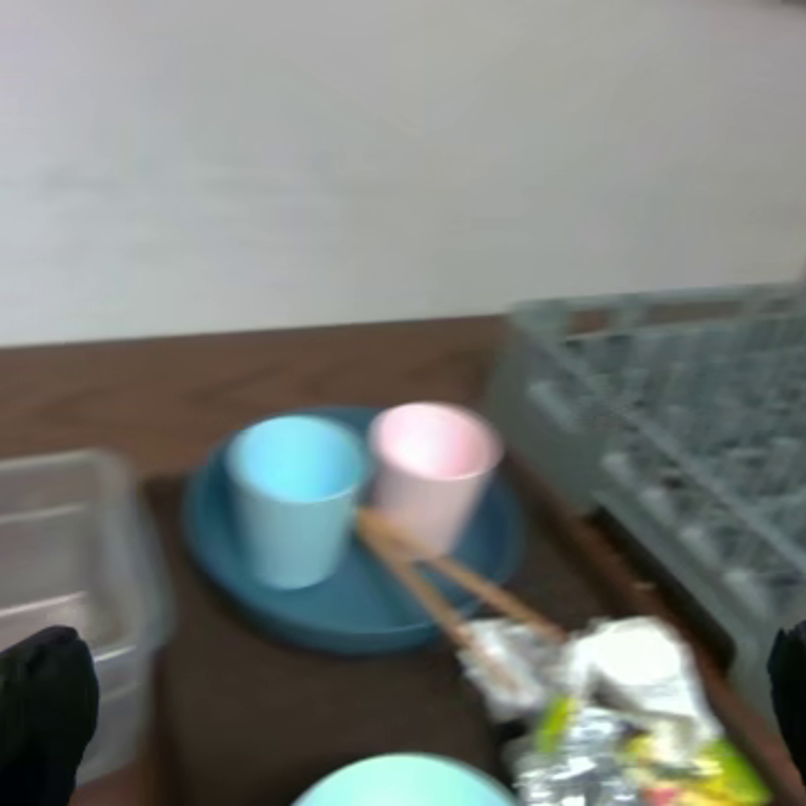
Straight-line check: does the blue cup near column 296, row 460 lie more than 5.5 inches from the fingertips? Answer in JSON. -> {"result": true}
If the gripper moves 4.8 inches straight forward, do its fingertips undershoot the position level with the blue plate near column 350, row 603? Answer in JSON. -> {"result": true}
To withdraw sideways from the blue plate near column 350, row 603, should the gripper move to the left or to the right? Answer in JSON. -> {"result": "right"}
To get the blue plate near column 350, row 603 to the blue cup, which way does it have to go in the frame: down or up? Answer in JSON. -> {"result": "up"}
